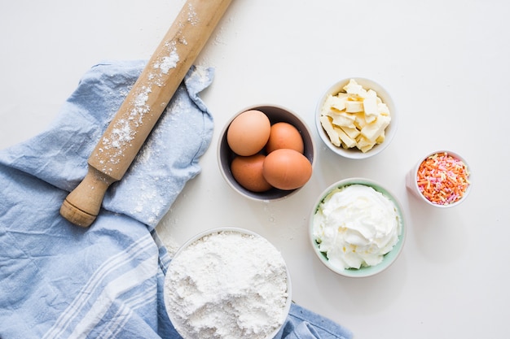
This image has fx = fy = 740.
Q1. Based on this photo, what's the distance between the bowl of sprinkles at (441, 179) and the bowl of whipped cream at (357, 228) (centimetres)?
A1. 12.2 cm

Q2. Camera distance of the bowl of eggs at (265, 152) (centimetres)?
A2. 88.9 cm

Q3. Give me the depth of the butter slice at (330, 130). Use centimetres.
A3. 88.1 cm

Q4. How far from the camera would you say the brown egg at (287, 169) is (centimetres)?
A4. 82.7 cm

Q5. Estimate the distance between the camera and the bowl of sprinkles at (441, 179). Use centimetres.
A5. 88.4 cm

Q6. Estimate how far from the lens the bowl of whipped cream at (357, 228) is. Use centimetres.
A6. 85.7 cm

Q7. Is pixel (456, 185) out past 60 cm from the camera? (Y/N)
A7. Y

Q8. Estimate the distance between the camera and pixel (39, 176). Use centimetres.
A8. 88.8 cm

